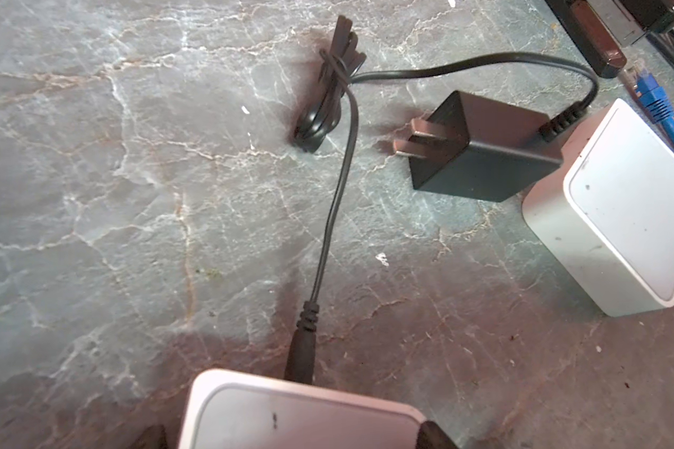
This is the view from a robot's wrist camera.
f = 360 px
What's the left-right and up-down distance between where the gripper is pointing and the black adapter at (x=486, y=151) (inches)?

That's 3.0 inches right and 2.2 inches up.

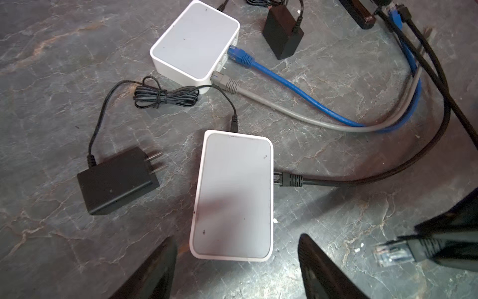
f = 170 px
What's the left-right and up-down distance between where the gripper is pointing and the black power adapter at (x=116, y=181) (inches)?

That's 3.8 inches left and 0.2 inches up.

